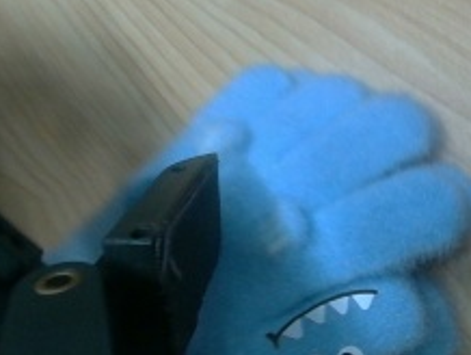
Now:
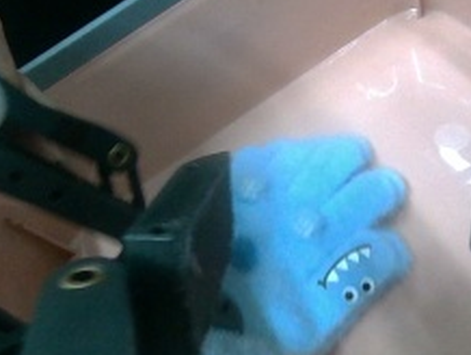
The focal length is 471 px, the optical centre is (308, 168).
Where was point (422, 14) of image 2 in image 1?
out of view
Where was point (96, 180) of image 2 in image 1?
moved
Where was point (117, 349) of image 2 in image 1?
on the gripper
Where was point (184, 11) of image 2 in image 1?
out of view
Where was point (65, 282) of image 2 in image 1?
on the gripper
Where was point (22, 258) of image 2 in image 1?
out of view
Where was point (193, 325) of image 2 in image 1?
on the gripper
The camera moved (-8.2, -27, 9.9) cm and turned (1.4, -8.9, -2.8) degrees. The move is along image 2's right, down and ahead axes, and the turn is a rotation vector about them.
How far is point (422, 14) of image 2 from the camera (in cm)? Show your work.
In image 1: out of view, so can't triangulate
Depth by eye ≈ 25.8 cm
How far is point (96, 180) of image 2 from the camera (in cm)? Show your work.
In image 1: it moved, so can't triangulate
Depth by eye ≈ 11.1 cm
